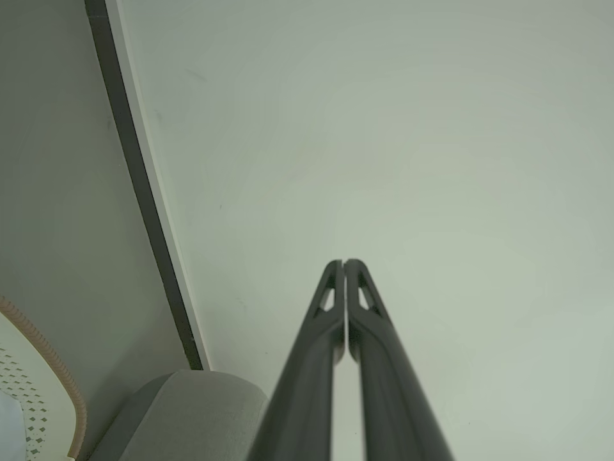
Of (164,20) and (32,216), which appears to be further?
(164,20)

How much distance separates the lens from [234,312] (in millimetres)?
901

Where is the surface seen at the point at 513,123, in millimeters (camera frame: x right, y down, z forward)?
(428, -223, 607)

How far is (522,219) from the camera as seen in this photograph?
686 millimetres

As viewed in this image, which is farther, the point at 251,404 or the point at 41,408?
the point at 251,404

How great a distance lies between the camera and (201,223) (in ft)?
2.599

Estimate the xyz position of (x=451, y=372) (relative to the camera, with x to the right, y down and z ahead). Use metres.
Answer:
(0.450, 0.441, 0.904)

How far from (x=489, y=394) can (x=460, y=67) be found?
0.967 m

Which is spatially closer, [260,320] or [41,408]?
[41,408]

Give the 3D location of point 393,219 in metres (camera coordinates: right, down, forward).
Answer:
(0.206, -0.025, 0.728)

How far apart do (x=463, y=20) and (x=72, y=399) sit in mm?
866

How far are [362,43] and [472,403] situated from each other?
43.12 inches

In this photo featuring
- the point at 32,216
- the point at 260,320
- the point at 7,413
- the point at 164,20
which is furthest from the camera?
the point at 260,320

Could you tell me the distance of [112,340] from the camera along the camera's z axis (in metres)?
0.695

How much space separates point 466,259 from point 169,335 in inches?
33.08

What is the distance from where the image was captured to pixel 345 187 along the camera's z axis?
2.329 ft

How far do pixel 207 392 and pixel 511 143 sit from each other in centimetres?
85.6

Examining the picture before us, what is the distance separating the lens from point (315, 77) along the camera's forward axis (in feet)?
2.046

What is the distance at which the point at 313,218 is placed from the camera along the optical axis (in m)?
0.748

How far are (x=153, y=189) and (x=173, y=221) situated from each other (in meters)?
0.090

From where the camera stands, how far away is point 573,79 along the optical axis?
0.557m

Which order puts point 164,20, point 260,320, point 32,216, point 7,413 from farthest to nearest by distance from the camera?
point 260,320 > point 164,20 > point 32,216 > point 7,413

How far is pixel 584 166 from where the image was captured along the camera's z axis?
24.34 inches
